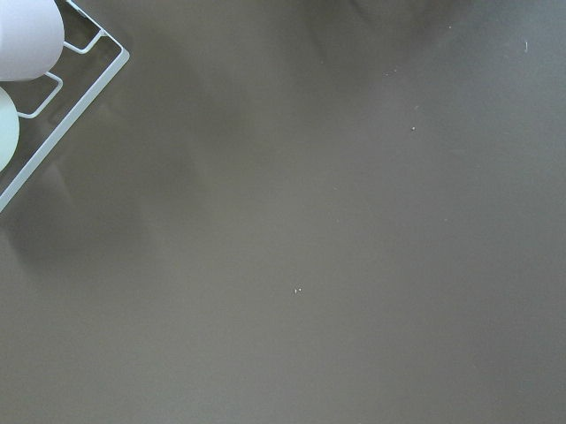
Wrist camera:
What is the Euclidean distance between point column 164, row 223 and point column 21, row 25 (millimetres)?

Approximately 178 millimeters.

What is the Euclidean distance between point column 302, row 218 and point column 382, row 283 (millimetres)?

Approximately 91 millimeters.

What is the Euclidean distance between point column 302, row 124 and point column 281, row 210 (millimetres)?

Approximately 78 millimeters.

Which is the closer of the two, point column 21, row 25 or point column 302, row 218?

Point column 21, row 25.

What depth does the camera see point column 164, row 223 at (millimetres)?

Approximately 368 millimeters.

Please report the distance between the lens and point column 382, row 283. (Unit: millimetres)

Approximately 363 millimeters.

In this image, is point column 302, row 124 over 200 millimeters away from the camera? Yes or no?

Yes.

